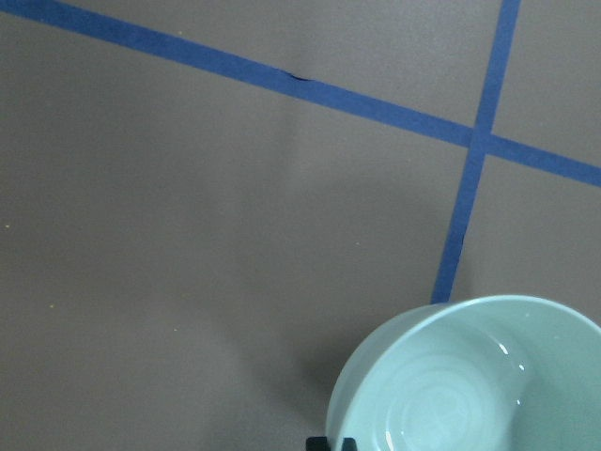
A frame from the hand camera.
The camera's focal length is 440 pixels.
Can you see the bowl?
yes
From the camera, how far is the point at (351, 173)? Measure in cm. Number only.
20.4
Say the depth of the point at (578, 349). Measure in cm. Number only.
17.5
